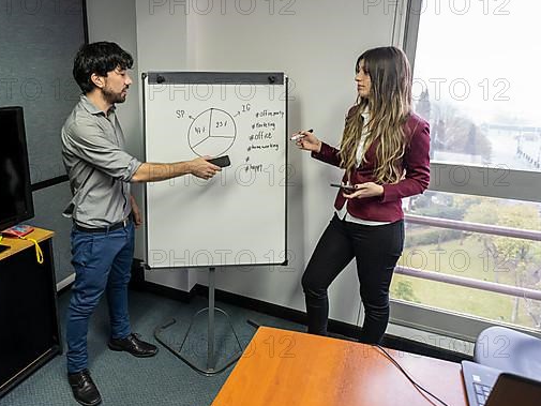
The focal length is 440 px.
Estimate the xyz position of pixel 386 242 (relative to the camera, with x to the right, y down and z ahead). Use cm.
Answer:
(51, 18, 198)

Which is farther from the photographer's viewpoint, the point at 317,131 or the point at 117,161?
the point at 317,131

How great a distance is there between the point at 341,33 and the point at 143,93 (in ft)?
3.44

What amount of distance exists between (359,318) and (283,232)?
0.77 m

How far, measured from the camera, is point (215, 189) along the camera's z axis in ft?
7.14

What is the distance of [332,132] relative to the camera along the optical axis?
7.88 feet

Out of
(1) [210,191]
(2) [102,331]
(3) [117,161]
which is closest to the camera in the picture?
(3) [117,161]

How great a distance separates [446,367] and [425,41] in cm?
158

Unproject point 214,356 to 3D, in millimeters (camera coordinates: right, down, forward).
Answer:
(-308, 845, 2424)

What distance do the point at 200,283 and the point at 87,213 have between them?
48.6 inches

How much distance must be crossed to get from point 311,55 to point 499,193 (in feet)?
3.86

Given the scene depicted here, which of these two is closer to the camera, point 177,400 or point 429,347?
point 177,400

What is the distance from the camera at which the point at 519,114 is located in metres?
2.10

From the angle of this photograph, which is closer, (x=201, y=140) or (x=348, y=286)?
(x=201, y=140)

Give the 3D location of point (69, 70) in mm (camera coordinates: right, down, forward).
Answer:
(-1236, -815, 2669)

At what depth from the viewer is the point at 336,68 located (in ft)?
7.62

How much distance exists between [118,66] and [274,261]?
120 centimetres

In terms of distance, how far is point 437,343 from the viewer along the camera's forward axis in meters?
2.50

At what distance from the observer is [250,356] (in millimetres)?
1314

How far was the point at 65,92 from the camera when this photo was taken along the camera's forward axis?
8.78 ft

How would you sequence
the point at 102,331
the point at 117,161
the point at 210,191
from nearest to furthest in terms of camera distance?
the point at 117,161, the point at 210,191, the point at 102,331

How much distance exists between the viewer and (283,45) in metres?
2.42

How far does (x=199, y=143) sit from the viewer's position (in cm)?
210
